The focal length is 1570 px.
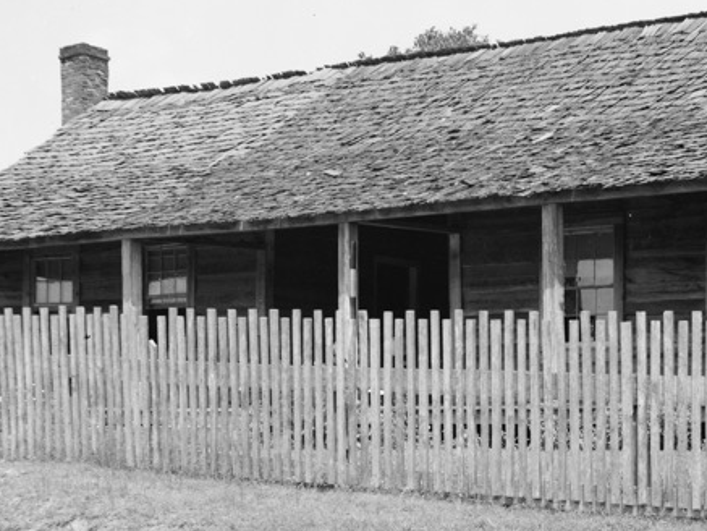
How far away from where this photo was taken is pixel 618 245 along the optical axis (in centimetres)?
1879

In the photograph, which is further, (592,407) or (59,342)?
(59,342)

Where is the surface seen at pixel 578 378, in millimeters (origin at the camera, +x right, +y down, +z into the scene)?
(1991, 1000, 13814)

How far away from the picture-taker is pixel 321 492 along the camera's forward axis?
50.4ft

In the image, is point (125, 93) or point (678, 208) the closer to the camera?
point (678, 208)

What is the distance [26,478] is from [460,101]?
8.04 metres

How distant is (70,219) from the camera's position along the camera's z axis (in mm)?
22004

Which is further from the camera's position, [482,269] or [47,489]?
[482,269]

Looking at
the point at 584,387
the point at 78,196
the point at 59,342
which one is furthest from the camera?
the point at 78,196

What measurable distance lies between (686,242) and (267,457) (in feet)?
18.5

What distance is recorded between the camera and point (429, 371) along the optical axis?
14.9m

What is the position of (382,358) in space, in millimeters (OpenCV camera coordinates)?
(290, 906, 15386)

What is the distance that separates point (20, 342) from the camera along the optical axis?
1841 cm

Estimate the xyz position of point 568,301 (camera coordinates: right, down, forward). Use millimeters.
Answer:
(2662, 456, 19286)

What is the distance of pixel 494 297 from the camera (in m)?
20.3

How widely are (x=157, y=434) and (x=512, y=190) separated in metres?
4.60

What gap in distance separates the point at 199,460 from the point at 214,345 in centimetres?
120

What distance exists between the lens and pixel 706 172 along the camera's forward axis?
49.0 ft

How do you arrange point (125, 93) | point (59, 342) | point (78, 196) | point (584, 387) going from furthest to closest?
1. point (125, 93)
2. point (78, 196)
3. point (59, 342)
4. point (584, 387)

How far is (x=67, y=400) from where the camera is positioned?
18061mm

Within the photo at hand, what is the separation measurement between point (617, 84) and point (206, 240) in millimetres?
6764

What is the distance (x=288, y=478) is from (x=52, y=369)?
3677mm

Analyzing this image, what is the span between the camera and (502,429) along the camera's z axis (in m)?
14.4
